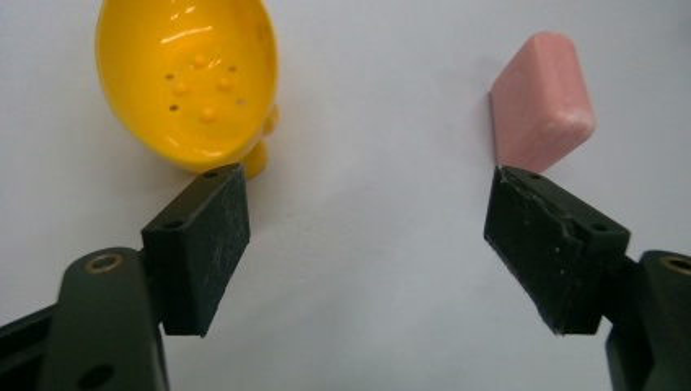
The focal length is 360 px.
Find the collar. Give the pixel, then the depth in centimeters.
can't see any collar
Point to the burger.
not in the image
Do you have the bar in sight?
yes
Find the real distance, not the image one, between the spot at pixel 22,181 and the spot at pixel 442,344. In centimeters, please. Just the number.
21.2
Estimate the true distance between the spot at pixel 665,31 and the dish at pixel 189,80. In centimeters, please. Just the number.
43.8
